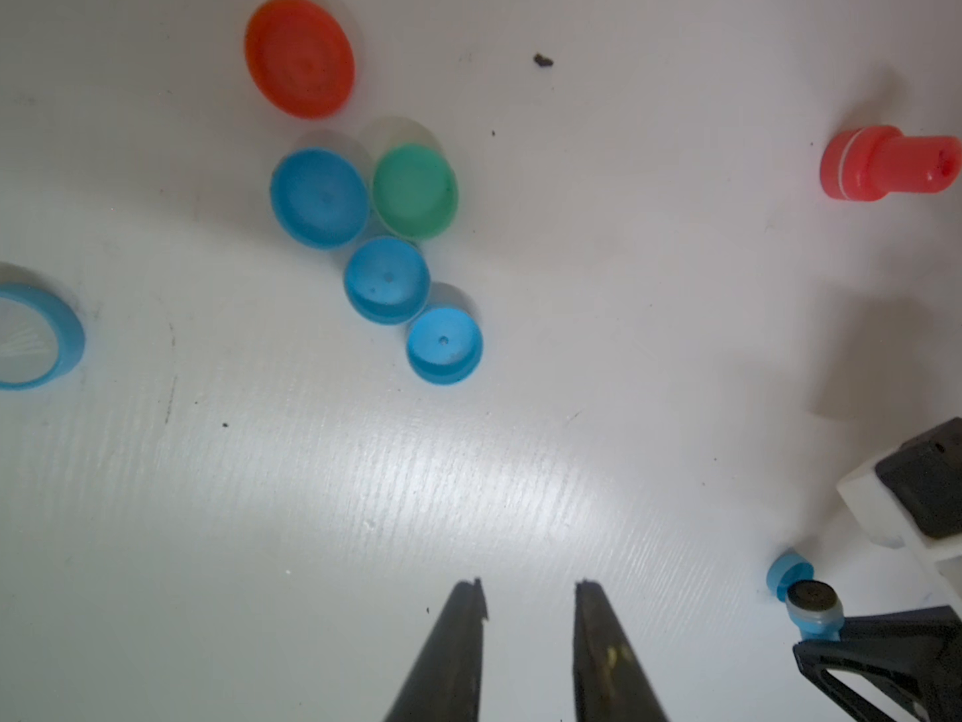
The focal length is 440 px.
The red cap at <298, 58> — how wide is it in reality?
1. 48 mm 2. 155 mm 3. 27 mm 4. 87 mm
3. 27 mm
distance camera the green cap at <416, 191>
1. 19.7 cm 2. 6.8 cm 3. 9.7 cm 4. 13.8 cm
4. 13.8 cm
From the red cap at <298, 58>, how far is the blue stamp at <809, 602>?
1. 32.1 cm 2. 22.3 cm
1. 32.1 cm
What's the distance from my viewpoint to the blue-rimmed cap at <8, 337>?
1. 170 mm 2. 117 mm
2. 117 mm
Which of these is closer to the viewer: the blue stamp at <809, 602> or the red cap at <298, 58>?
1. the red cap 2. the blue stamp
1. the red cap
